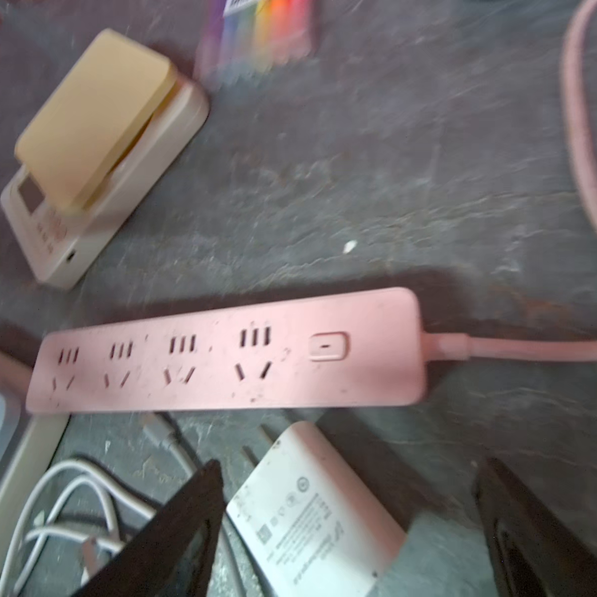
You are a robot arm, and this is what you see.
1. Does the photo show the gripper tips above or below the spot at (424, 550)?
above
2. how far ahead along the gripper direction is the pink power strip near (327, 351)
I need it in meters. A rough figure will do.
0.05 m
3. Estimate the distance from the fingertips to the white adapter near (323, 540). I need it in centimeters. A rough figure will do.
5 cm
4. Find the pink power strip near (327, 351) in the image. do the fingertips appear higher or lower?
lower
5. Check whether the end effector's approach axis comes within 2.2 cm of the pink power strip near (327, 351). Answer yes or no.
yes
